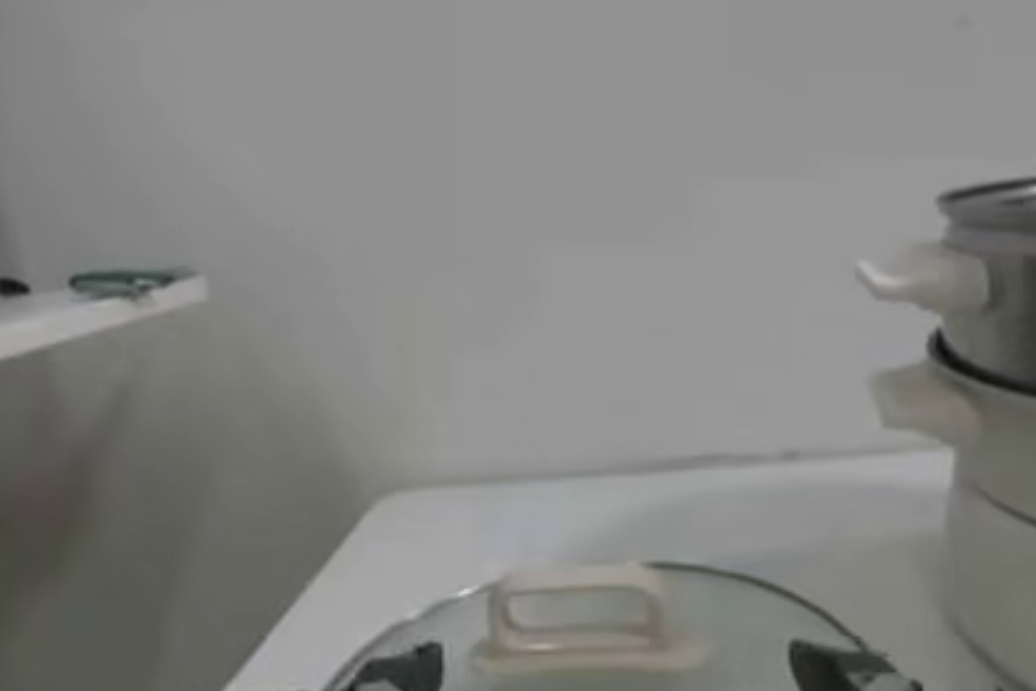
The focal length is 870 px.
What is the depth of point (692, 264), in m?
0.695
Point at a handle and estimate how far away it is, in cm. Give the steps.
Location: (929, 277)
Endpoints: (858, 278), (987, 278)
Span in the image = 987 - 858 = 129 px
True span ≈ 5.3 cm
Distance = focal length * true span / span in the image = 870 * 5.3 / 129 = 35.7 cm
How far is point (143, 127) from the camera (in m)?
0.701
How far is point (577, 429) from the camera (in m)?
0.747
